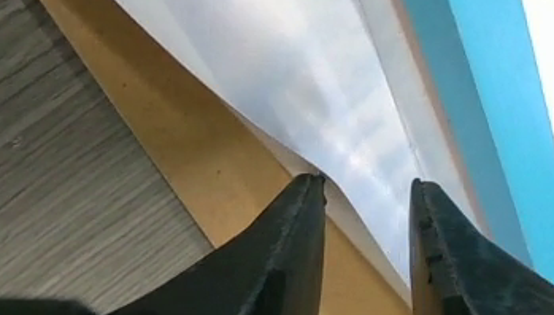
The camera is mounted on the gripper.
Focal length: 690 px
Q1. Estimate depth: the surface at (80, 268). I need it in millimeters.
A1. That's 168 millimeters.

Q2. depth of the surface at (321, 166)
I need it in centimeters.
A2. It's roughly 18.1 centimeters from the lens.

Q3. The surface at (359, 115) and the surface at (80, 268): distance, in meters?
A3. ~0.076 meters

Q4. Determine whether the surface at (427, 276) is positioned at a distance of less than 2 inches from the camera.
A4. no

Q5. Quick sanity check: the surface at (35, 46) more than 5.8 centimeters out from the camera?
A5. yes

